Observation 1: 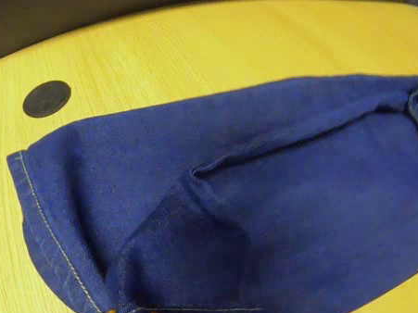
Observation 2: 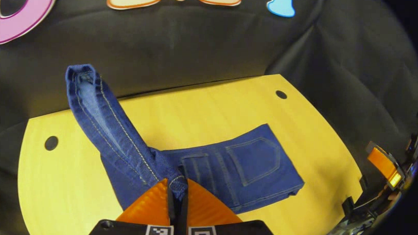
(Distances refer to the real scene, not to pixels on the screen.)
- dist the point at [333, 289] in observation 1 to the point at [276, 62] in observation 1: 259 mm
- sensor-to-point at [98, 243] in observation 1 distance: 178 mm
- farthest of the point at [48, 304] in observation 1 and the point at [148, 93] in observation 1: the point at [148, 93] in observation 1
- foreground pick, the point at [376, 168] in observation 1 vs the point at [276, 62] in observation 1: the point at [376, 168] in observation 1
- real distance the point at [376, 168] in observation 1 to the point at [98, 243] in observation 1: 235 mm
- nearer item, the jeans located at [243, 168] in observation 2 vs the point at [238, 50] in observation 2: the jeans located at [243, 168] in observation 2
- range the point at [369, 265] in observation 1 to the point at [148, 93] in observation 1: 252 mm
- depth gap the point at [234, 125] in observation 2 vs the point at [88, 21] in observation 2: 262 mm
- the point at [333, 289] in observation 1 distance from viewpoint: 171 mm
